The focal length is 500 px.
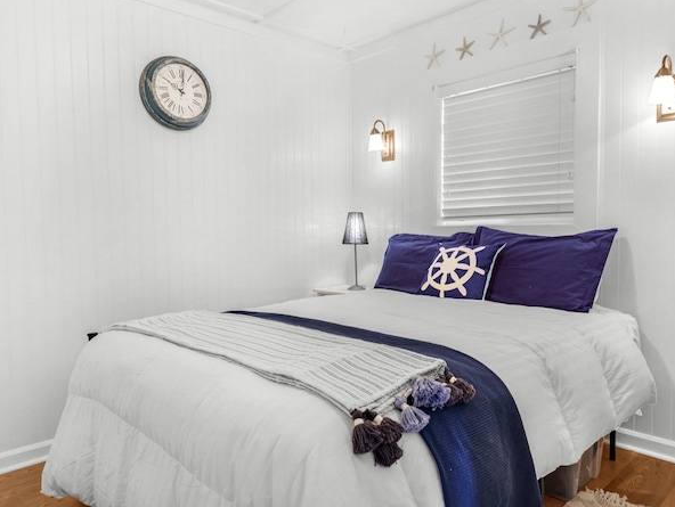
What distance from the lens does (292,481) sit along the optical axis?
3.48ft

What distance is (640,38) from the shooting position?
2450 millimetres

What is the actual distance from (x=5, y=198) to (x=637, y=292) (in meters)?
3.15

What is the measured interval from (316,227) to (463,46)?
5.35ft

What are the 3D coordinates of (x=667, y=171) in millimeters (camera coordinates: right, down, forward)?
(1581, -393, 2380)

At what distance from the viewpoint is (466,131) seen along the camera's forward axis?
3.28 metres

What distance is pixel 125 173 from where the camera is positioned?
9.42 ft

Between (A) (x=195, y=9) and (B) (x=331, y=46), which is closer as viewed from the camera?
(A) (x=195, y=9)

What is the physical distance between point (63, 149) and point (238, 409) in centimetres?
205

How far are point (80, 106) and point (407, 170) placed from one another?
83.3 inches

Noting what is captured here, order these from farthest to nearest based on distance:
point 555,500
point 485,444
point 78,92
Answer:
point 78,92
point 555,500
point 485,444

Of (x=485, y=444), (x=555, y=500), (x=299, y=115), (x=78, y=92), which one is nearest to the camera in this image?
(x=485, y=444)

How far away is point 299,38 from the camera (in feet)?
12.2

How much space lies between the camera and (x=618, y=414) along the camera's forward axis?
1988 mm

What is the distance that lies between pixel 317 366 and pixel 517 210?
2.09 metres

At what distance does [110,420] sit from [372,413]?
3.53 ft

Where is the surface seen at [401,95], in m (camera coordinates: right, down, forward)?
(0.47, -1.15, 3.65)

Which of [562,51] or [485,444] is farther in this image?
[562,51]

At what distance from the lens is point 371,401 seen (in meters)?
1.18

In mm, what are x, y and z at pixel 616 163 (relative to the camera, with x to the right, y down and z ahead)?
(1436, -464, 2564)

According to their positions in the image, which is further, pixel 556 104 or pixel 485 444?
pixel 556 104

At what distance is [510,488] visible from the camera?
4.28ft

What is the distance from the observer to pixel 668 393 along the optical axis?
2.42 m
